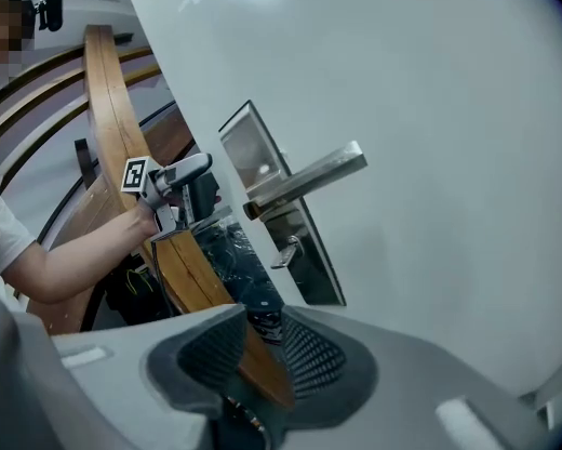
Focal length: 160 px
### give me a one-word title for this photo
doorway

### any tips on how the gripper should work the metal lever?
grip it gently and turn it down

### How far does the lever handle at x=306, y=180 lie from the point of view of this shot? In metres, please. Round it.
0.13 m

### Find the difference in distance from the camera, the surface at x=152, y=127 versus the surface at x=393, y=227. In metres, please. Round it.
0.40 m

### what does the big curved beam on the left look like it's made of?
wood

### Need the closer of the surface at x=212, y=194 and the surface at x=387, y=197 to the camera.
the surface at x=387, y=197

